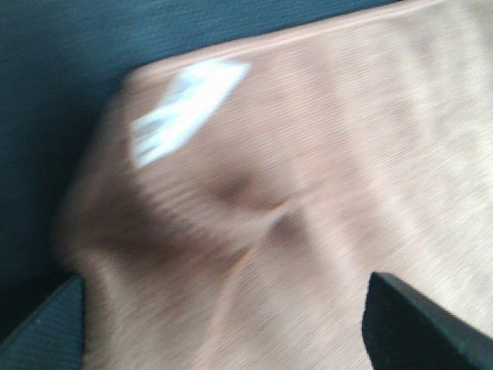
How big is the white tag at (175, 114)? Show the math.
Real span ≈ 4.5 cm
Endpoints: (134, 158), (227, 61)
Apparent span = √((227 - 134)² + (158 - 61)²) = 134 px
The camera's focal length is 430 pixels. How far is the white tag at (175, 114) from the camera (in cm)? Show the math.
Depth = focal length × real span / apparent span = 430 × 4.5 / 134 = 14.4 cm
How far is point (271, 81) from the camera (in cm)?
15.0
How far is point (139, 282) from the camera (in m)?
0.13
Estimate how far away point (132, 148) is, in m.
0.13
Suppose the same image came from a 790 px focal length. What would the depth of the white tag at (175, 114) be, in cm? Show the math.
Depth = focal length × real span / apparent span = 790 × 4.5 / 134 = 26.5 cm
